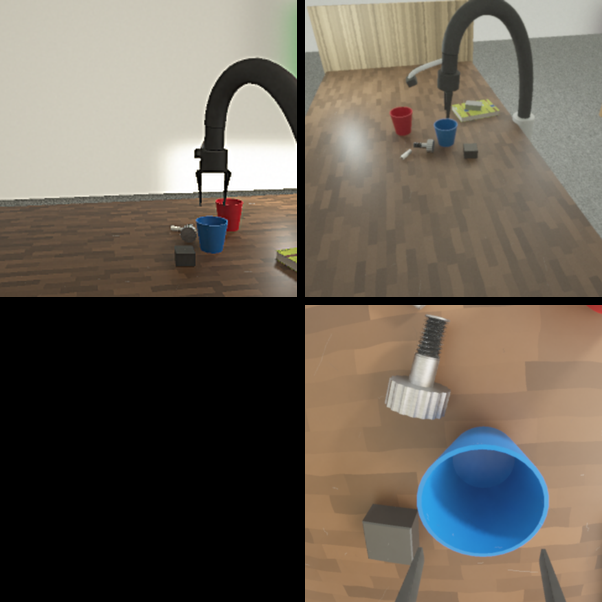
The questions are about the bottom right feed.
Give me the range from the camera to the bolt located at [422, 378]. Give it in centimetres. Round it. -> Approximately 21 cm
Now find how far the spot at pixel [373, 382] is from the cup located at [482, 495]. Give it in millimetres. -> Approximately 139 mm
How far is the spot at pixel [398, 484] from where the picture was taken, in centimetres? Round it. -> Approximately 28 cm
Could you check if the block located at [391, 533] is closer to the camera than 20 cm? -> No
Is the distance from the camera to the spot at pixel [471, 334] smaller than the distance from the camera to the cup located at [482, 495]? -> Yes
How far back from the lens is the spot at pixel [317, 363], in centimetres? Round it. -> Approximately 24 cm
